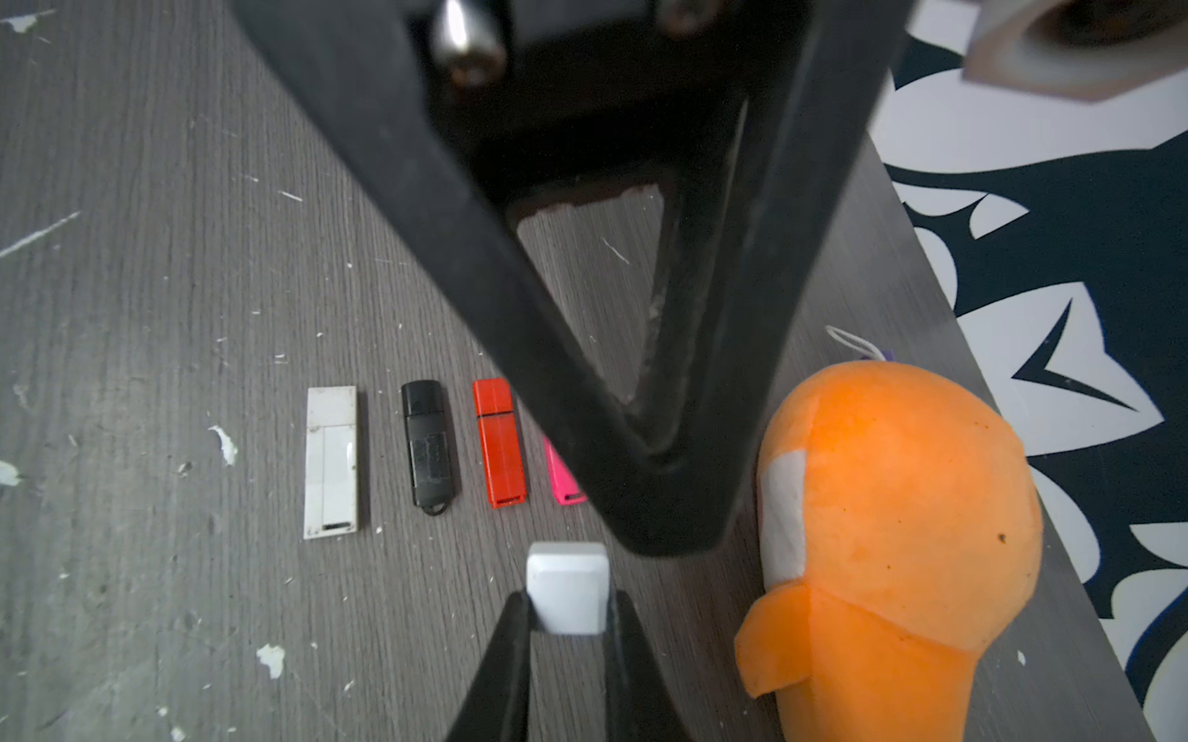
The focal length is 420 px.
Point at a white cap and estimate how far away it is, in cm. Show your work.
Position in the image: (565, 575)
Opposite edges: (525, 588), (609, 589)
Span in the image = √((609 − 525)² + (589 − 588)²) = 84 px
Physical span ≈ 1.8 cm
Depth = focal length × physical span ÷ span in the image = 420 × 1.8 ÷ 84 = 9.0 cm
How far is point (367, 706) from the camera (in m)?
0.151
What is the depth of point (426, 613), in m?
0.166
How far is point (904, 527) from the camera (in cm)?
15.6
